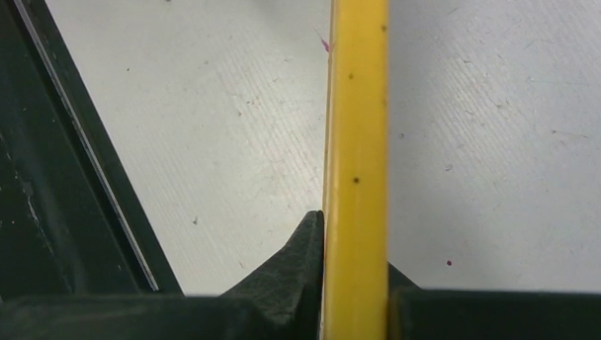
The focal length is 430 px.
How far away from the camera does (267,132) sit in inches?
12.68

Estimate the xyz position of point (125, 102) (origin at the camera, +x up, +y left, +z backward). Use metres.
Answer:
(0.056, 0.144, -0.367)

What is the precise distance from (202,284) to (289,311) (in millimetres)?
286

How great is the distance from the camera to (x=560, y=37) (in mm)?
255

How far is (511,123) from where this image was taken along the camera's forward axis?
0.867 feet

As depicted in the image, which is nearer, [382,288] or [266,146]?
[382,288]

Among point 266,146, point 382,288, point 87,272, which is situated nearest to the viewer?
point 382,288

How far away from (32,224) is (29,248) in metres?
0.021

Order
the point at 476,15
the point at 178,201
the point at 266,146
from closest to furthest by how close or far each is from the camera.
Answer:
the point at 476,15 < the point at 266,146 < the point at 178,201

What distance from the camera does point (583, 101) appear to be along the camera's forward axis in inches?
9.84

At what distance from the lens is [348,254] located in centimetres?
7.6

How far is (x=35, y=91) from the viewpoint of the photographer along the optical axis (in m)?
0.398

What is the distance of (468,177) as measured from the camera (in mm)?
272

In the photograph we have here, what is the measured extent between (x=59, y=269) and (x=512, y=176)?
37.0 cm

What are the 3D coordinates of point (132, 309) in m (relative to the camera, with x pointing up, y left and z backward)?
(-0.011, 0.013, -0.035)

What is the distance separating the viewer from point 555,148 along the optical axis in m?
0.255

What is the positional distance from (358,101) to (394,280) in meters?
0.038

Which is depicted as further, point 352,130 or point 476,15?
point 476,15

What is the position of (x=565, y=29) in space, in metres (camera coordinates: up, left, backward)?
(0.089, -0.166, -0.254)

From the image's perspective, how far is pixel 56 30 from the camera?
39.4 centimetres

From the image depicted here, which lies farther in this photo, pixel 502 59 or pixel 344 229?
pixel 502 59

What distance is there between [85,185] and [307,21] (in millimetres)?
231

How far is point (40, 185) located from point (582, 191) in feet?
1.396
